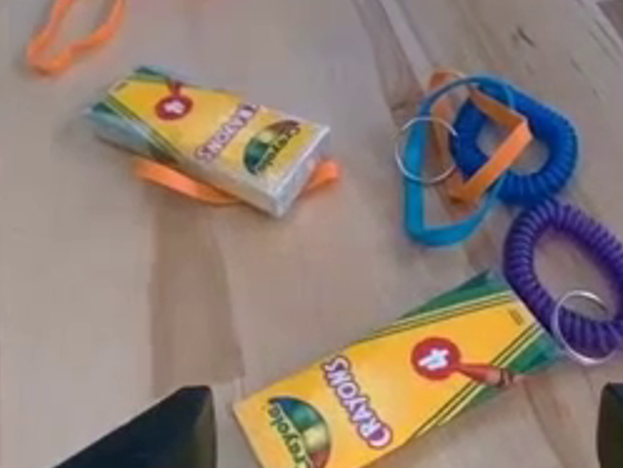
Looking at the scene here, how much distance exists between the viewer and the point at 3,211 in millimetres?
324

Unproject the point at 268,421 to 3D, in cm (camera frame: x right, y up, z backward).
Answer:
(-1.2, -5.6, -24.2)

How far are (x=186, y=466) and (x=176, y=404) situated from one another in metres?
0.012

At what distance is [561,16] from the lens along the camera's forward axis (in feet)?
1.153

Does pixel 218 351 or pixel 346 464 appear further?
pixel 218 351

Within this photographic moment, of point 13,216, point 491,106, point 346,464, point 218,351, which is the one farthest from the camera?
point 13,216

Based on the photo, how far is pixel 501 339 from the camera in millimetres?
247

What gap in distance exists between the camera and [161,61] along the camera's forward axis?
36.7 centimetres

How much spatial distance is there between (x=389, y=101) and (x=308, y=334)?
0.112 metres

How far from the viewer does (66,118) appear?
1.154 ft

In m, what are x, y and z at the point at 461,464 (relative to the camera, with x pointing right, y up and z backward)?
(0.045, -0.069, -0.237)

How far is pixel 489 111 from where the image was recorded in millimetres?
301

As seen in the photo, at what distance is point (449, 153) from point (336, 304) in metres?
0.077

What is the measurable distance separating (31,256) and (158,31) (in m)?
0.130

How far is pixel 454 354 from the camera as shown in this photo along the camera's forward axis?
0.806ft

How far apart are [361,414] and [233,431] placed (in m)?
0.043

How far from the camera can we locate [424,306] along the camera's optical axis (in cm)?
25.9

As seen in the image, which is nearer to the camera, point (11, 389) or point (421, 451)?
point (421, 451)

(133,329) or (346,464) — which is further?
(133,329)

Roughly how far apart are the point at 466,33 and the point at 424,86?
0.037 meters

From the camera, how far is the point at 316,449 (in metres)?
0.234

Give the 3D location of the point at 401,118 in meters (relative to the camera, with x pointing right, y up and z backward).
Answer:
(0.037, 0.046, -0.327)

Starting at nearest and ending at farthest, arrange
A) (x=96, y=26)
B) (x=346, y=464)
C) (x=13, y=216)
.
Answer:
1. (x=346, y=464)
2. (x=13, y=216)
3. (x=96, y=26)
